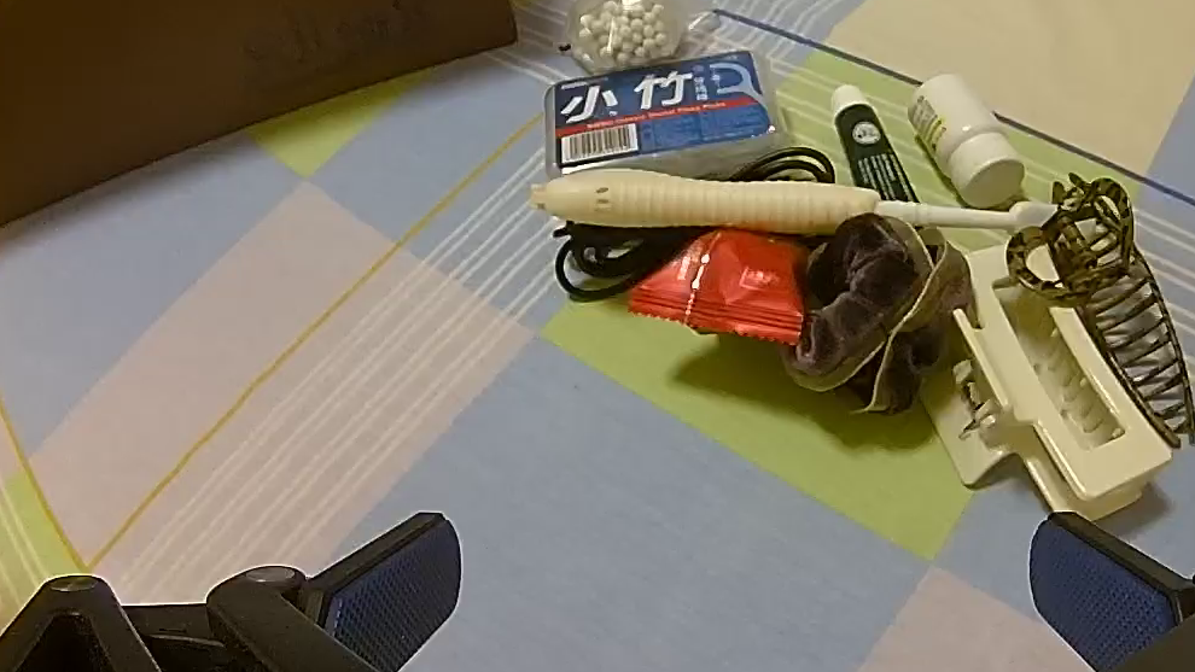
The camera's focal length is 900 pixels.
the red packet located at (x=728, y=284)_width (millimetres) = 44
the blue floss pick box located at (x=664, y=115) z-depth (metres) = 0.316
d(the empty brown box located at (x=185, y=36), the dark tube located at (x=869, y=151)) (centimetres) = 31.0
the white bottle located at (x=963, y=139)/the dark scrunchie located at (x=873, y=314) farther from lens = white bottle
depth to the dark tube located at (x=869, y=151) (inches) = 12.9
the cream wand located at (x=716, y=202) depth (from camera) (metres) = 0.282
